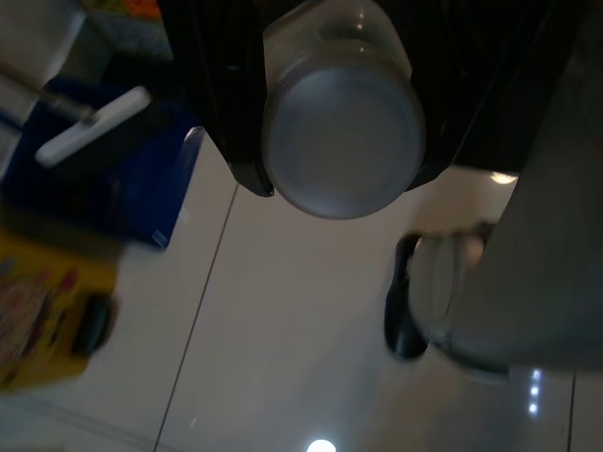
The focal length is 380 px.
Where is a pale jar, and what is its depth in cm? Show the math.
Position in the image: (341, 140)
Edge pixels: (265, 110), (421, 110)
Span in pixels = 421 - 265 = 156 px
Physical span: about 3.1 cm
Depth = focal length * physical span / span in pixels = 380 * 3.1 / 156 = 7.6 cm
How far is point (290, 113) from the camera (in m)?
0.074
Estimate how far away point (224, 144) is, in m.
0.077
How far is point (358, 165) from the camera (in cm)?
8.1
